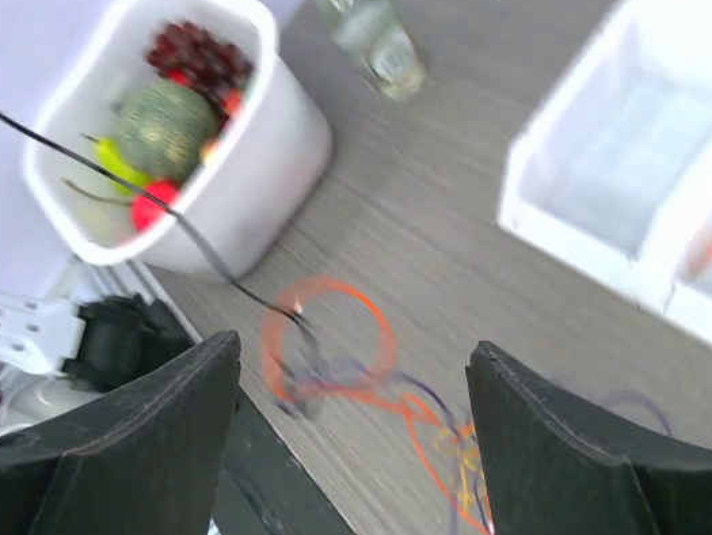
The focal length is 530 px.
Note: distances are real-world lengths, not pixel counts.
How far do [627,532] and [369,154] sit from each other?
51.9cm

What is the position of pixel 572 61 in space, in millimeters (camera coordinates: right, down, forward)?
(194, -184, 475)

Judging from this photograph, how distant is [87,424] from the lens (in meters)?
0.083

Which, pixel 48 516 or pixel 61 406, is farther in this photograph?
pixel 61 406

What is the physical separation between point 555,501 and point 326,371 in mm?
420

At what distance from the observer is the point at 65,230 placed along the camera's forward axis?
0.526 meters

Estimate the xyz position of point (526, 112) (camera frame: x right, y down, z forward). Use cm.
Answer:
(15.5, -14.0, 48.2)

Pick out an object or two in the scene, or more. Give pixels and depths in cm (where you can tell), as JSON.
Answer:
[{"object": "black cable", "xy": [148, 196]}, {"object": "bin", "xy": [266, 162], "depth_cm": 49.9}, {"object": "bottle", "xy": [366, 19], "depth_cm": 48.0}]

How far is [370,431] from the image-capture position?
17.71 inches

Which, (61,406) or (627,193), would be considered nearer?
(627,193)

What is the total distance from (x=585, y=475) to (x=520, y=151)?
341mm

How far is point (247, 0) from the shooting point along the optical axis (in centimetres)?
50.1

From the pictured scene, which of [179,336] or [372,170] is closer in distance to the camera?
[372,170]

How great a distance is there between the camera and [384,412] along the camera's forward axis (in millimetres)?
449

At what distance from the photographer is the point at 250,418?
517 mm

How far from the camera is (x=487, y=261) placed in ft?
1.475

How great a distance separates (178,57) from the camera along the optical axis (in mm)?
625

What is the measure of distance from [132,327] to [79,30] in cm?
39.3
